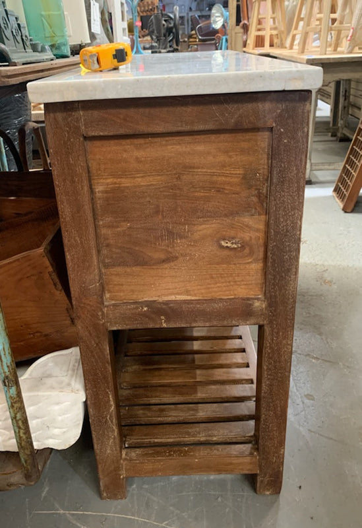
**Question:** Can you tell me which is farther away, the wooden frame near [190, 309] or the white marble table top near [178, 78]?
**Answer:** the wooden frame

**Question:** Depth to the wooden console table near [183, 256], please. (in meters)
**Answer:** 1.227 meters

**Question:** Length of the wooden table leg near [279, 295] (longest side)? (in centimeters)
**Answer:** 74.4 centimeters

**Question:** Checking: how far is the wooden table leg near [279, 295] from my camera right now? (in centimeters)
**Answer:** 125.4 centimeters

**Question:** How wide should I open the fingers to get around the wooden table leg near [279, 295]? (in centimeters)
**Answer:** 5.6 centimeters

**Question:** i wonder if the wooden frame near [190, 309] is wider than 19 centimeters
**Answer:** yes

